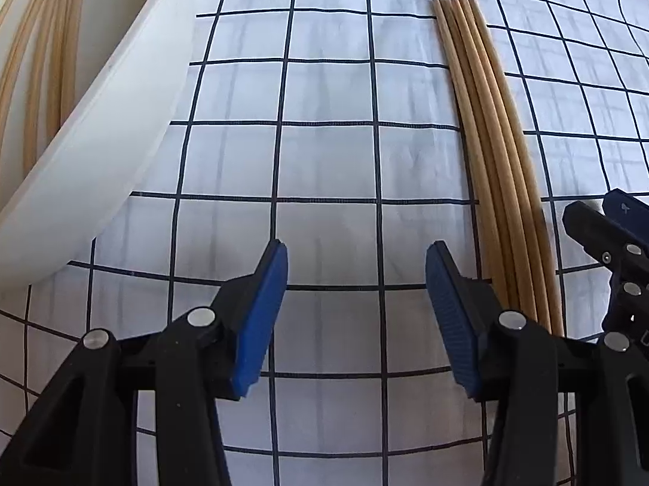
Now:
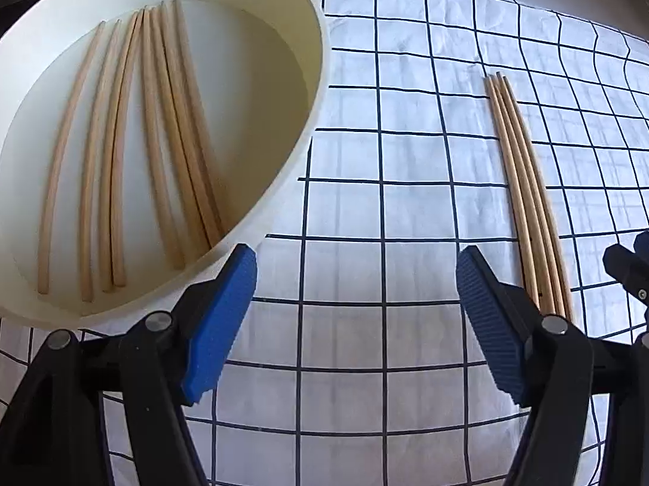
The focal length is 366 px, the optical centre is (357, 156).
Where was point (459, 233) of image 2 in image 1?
[382, 190]
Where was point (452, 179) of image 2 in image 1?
[377, 118]
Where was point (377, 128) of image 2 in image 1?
[283, 56]
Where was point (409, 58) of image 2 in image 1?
out of view
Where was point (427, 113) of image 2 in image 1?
[352, 36]
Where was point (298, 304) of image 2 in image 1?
[168, 280]
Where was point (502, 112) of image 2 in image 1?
[454, 35]
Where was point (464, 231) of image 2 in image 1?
[390, 188]
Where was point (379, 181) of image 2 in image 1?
[277, 121]
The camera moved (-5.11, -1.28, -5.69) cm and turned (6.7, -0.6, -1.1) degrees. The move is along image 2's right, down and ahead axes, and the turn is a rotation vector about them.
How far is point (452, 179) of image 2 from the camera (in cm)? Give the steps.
In image 1: (377, 118)
Lens distortion: small
Corrected for the turn = (377, 118) rotated by (-6.7, 0.6, 1.1) degrees = (381, 161)
Disparity in x = 381 - 452 = -71 px
Pixels from centre = 381 - 357 = 24 px
Depth = (focal length × move right - pixels from centre × move ahead) / disparity = (366 × (-5.11) - 24 × (-5.69)) / (-71) = (-1870.26 - (-136.56)) / (-71) = -1733.7 / (-71) = 24.4 cm
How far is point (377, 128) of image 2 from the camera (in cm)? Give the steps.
In image 1: (283, 56)
Lens distortion: small
Corrected for the turn = (283, 56) rotated by (-6.7, 0.6, 1.1) degrees = (290, 100)
Disparity in x = 290 - 377 = -87 px
Pixels from centre = 290 - 357 = -67 px
Depth = (focal length × move right - pixels from centre × move ahead) / disparity = (366 × (-5.11) - (-67) × (-5.69)) / (-87) = (-1870.26 - 381.23) / (-87) = -2251.49 / (-87) = 25.9 cm
